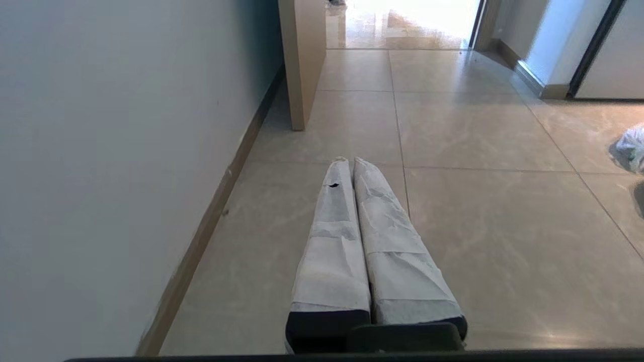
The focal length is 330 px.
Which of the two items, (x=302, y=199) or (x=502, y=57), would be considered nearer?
(x=302, y=199)

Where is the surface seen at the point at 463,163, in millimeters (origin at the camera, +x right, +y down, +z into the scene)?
(522, -82, 1214)

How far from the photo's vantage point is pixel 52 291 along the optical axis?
0.477 meters

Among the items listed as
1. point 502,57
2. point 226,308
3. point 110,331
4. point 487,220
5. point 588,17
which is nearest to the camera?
point 110,331

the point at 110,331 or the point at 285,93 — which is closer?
the point at 110,331

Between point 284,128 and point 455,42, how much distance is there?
1484mm

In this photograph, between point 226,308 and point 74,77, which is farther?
point 226,308

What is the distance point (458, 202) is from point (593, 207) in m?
0.416

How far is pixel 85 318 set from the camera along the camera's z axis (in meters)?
0.539

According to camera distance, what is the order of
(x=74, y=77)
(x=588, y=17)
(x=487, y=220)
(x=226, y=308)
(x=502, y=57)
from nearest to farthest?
1. (x=74, y=77)
2. (x=226, y=308)
3. (x=487, y=220)
4. (x=588, y=17)
5. (x=502, y=57)

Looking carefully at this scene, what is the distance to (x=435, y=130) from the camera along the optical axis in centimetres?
138.5

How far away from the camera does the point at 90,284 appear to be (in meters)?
0.545

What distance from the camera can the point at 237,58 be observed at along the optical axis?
116.0 centimetres

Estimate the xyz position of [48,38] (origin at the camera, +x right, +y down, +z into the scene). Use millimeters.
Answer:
(-377, -202, 451)

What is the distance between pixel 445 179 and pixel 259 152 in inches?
27.74

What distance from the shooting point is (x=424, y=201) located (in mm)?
1065

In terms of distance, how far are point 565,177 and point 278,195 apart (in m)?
0.998

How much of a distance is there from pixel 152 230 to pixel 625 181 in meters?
1.460

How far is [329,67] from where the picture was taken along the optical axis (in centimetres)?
192.6

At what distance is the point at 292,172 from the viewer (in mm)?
1202

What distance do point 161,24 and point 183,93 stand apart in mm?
160

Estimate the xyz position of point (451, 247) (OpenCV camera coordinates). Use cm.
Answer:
(36.6, 17.5, 92.6)

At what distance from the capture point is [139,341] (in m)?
0.683
